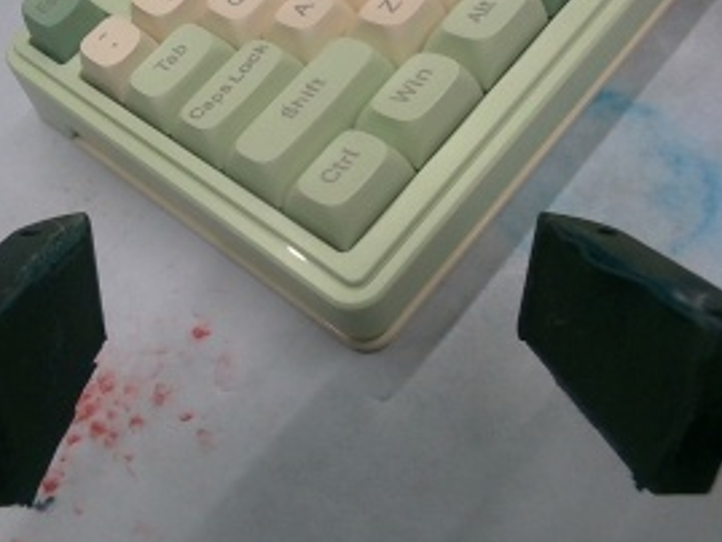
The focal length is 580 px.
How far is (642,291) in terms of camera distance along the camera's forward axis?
80 millimetres

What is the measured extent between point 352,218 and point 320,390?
0.039 metres

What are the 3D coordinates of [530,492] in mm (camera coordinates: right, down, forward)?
(31, 41, 111)

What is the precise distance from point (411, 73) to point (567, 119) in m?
0.040

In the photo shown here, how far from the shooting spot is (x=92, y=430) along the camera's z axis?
0.132 m

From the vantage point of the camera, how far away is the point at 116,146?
0.468 feet

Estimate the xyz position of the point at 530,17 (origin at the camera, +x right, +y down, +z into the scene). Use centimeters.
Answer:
(3.5, -5.3, 13.0)

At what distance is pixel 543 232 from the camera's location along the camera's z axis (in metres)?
0.097

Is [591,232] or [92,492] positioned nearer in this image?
[591,232]

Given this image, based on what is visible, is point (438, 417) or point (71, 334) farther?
point (438, 417)

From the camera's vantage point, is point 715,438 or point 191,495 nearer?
point 715,438

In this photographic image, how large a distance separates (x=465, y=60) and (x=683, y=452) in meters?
0.085

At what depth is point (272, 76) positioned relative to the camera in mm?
132

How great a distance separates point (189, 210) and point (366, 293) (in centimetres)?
5.5

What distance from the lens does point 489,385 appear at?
4.78 inches

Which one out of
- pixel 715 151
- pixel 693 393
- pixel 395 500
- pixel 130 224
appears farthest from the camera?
pixel 130 224

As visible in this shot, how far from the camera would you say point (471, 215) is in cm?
12.7

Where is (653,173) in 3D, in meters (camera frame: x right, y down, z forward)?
(0.063, -0.021, 0.136)

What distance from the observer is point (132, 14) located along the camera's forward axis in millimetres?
149

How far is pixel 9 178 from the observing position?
7.04 inches

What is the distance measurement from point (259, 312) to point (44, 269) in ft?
0.211

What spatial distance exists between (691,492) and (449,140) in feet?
0.246

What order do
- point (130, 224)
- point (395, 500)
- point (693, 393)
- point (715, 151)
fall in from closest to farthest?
point (693, 393) → point (395, 500) → point (715, 151) → point (130, 224)
